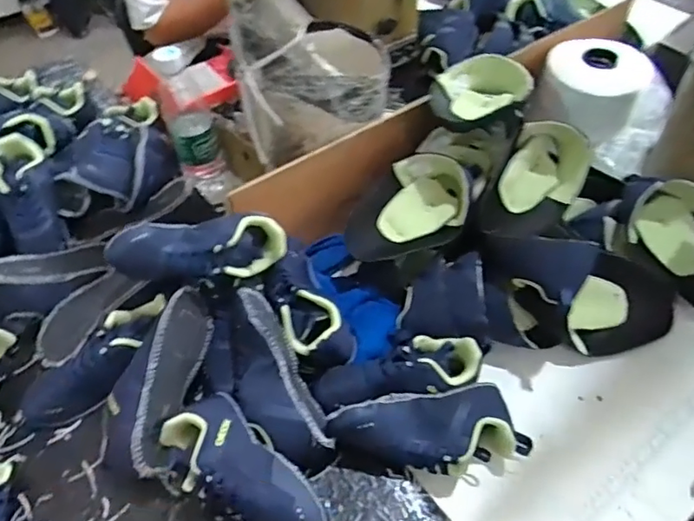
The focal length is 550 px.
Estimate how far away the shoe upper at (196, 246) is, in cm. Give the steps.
Edges: (104, 250), (288, 245)
Actual size ≈ 21.1 cm
Size in pixels = √((288 − 104)² + (250 − 245)²) = 184 px
Distance from the camera = focal length × actual size ÷ size in pixels = 550 × 21.1 ÷ 184 = 63.1 cm
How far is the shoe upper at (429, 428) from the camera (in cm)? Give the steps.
Edges: (336, 445), (512, 422)
Actual size ≈ 18.4 cm
Size in pixels = √((512 − 336)² + (445 − 422)²) = 177 px
Distance from the camera = focal length × actual size ÷ size in pixels = 550 × 18.4 ÷ 177 = 57.2 cm
